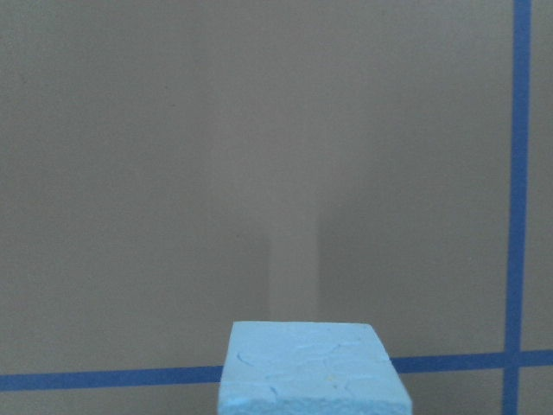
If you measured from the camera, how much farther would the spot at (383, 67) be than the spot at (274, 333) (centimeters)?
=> Around 6.6 cm, I think.
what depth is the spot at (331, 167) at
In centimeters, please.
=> The camera is 22.8 cm from the spot at (331, 167).
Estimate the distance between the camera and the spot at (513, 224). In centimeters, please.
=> It's 23.5 cm away.
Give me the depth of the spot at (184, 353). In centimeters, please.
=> Maybe 23.4 cm.
